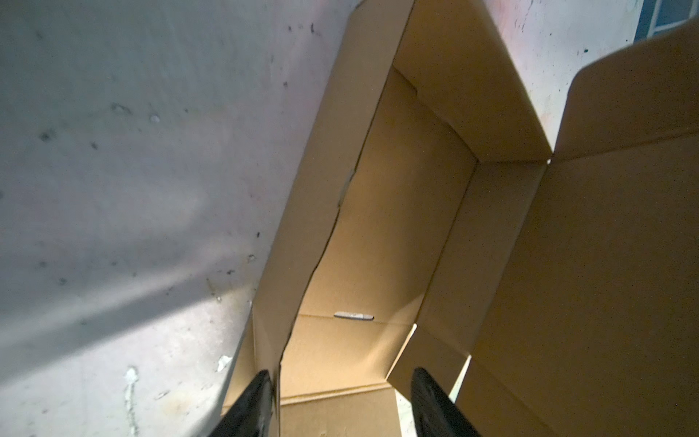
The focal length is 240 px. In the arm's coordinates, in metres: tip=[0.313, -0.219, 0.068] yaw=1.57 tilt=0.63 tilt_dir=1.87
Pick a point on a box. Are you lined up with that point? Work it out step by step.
Box: pixel (452, 246)
Going straight down, the gripper lands at: (281, 312)
Offset right in the image ≈ 0.142 m
Offset up in the image ≈ 0.012 m
Image right, in the arm's axes = (cos(yaw), sin(yaw)) = (cos(1.57), sin(1.57)) = (0.001, 1.000)
Image up, in the arm's axes = (-sin(yaw), cos(yaw)) = (-1.000, 0.001)
Move = offset right × image right + offset up × image up = 0.142 × (0.001, 1.000) + 0.012 × (-1.000, 0.001) = (-0.012, 0.142) m
New position = tip + move = (0.313, -0.219) + (-0.012, 0.142) = (0.301, -0.077) m
Distance to move = √((-0.012)² + 0.142²) = 0.143 m
Lined up (within 0.02 m)? 0.143 ≥ 0.02, so no
